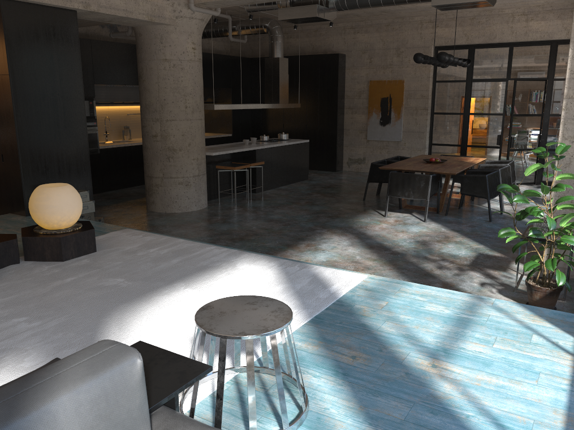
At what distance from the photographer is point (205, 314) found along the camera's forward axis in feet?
7.55

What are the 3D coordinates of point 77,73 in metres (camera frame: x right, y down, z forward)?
(-2.78, -1.88, 6.67)

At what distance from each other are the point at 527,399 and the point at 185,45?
7.25 metres

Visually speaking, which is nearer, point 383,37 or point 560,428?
point 560,428

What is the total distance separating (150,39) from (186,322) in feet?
19.7

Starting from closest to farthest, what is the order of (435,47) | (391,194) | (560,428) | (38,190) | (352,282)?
1. (560,428)
2. (352,282)
3. (38,190)
4. (391,194)
5. (435,47)

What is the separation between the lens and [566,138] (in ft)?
17.1

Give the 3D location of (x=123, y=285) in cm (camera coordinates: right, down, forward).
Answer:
(-129, 56, 395)

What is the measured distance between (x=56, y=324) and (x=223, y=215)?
520 centimetres

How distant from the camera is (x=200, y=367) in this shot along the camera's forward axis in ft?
6.61

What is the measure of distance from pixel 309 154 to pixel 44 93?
8195 mm

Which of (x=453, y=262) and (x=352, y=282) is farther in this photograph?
(x=453, y=262)

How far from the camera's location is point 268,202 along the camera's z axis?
31.0 feet

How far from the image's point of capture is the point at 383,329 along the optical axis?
10.6 feet

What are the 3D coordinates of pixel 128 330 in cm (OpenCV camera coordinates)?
(-101, 73, 319)

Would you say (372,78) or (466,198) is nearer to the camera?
(466,198)

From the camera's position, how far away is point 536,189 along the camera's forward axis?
10838 mm

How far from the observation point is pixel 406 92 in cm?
1233

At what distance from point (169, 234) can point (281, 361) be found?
4.69m

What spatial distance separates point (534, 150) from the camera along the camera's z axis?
4.48 meters

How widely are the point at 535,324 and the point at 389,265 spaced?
8.54ft

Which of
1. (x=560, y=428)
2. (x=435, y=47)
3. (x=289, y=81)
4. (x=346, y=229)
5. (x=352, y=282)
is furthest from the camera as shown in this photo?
(x=289, y=81)

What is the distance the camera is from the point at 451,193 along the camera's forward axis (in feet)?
27.0
